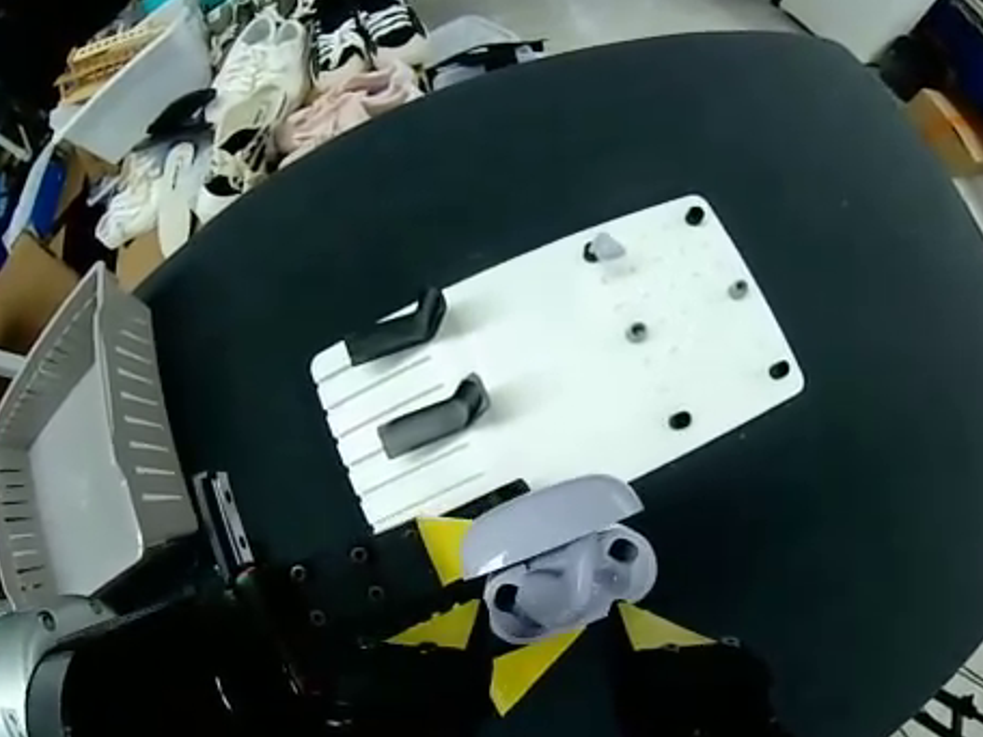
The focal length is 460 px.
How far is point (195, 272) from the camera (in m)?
0.287
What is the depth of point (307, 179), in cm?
29.3
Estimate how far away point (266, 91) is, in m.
0.471
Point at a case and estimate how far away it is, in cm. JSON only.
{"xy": [552, 539], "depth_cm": 10.3}
